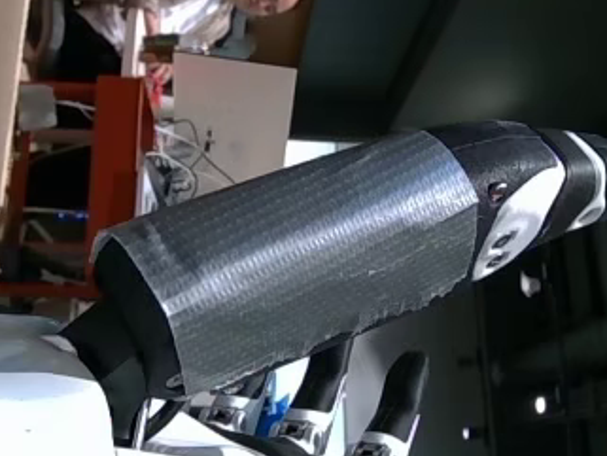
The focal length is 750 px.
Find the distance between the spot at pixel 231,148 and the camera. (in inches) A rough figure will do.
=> 79 inches
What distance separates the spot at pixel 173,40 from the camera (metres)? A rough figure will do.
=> 1.91 metres
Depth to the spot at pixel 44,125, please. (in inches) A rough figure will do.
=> 62 inches
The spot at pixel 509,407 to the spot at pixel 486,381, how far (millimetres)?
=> 248 millimetres
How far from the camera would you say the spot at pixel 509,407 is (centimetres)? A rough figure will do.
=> 561 centimetres
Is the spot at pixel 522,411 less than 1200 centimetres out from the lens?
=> yes
